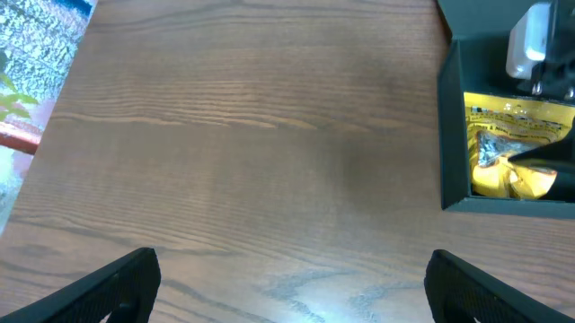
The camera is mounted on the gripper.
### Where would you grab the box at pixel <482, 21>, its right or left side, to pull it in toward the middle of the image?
left

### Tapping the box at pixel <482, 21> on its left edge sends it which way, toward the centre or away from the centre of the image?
away from the centre

